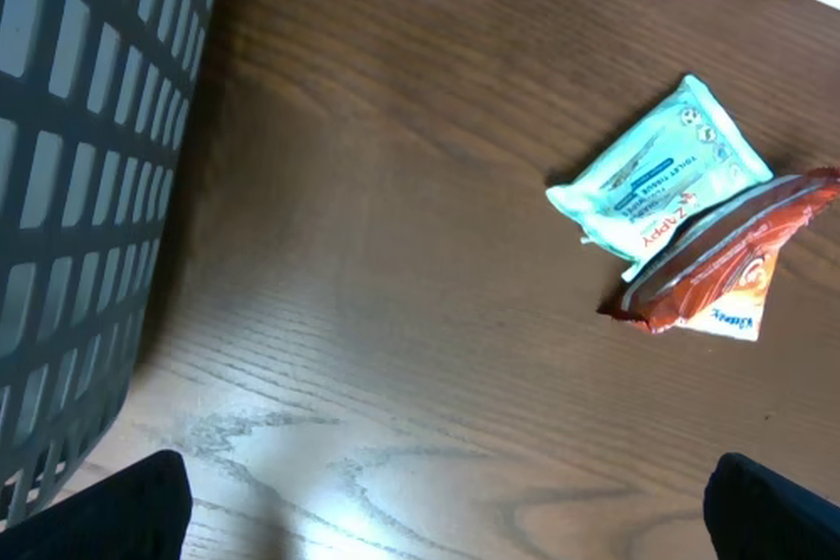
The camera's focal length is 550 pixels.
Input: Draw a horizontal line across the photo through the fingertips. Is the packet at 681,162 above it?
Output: Yes.
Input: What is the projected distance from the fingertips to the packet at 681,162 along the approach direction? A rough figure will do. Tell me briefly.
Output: 269 millimetres from the fingertips.
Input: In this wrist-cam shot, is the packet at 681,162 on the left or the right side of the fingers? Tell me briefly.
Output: That's right.
